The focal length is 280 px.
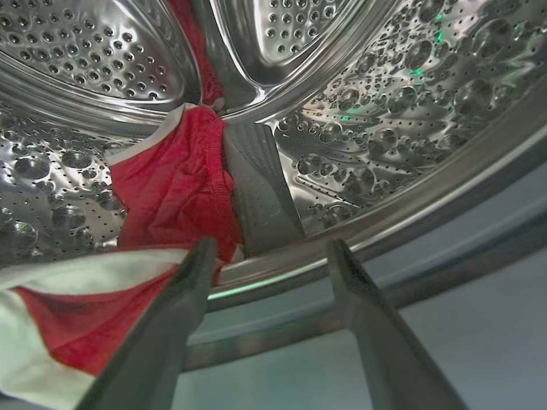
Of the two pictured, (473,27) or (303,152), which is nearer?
(473,27)

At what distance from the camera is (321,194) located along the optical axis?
0.919ft

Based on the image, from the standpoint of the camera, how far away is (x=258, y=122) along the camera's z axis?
0.344 m

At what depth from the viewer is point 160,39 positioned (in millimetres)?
288

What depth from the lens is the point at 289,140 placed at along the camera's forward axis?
0.323 m

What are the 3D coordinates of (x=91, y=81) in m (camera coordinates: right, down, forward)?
(-0.192, -0.130, 0.296)

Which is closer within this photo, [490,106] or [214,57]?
[490,106]

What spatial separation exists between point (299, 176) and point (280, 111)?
0.327 feet

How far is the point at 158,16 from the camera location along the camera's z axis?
27.1cm

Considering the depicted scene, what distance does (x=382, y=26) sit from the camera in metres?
0.282

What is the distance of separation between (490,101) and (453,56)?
0.053 m

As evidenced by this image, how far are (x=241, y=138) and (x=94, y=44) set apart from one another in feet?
0.547

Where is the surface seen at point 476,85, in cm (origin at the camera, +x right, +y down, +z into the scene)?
(16.7, -9.8, 22.8)

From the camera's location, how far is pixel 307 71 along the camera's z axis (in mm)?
325

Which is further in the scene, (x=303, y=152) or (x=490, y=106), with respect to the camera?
(x=303, y=152)

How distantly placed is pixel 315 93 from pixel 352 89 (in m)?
0.044

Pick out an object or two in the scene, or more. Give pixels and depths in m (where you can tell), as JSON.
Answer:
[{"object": "steel drum", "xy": [395, 86]}, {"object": "drum paddle", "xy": [259, 187], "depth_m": 0.277}]

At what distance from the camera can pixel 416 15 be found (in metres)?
0.258
